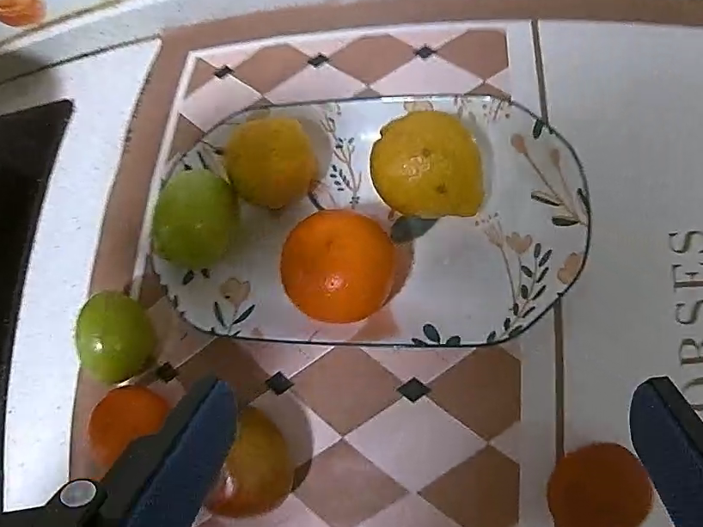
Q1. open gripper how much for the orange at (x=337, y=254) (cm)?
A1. I'd put it at 6.2 cm.

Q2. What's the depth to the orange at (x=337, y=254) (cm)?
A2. 27.2 cm from the camera.

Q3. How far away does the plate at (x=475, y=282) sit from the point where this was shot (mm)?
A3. 311 mm.

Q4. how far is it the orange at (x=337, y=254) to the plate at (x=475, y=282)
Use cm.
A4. Roughly 8.6 cm.

